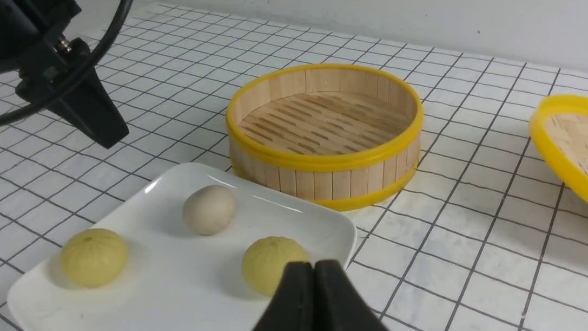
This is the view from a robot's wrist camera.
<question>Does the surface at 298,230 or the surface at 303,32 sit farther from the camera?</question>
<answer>surface at 303,32</answer>
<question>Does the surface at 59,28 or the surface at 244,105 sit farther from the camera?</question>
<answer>surface at 244,105</answer>
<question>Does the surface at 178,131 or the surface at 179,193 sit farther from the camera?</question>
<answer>surface at 178,131</answer>
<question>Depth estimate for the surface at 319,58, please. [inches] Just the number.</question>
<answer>32.8</answer>
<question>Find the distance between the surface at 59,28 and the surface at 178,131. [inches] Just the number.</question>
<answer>13.3</answer>
